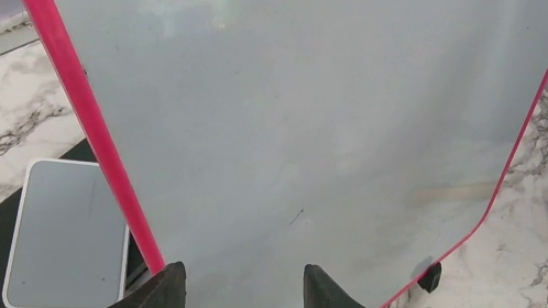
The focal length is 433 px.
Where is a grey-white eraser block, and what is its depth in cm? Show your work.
Position in the image: (67, 236)
Edges: (13, 234), (127, 246)
Apparent size = sqrt((127 - 13)^2 + (246 - 234)^2) = 115 px
Actual size ≈ 6.9 cm
Distance from the camera = focal length * actual size / apparent size = 433 * 6.9 / 115 = 26.0 cm
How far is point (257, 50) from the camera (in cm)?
13.9
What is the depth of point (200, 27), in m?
0.125
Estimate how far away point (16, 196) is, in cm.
30.1
